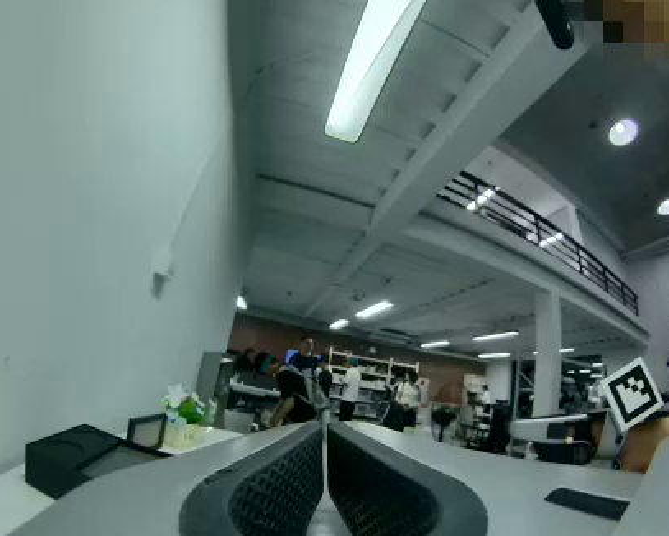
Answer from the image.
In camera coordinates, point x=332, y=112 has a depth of 3.8 feet.
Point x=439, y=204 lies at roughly 7.8 feet from the camera.
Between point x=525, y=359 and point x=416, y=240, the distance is 10.9 feet.
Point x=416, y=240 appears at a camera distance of 7.7 feet.
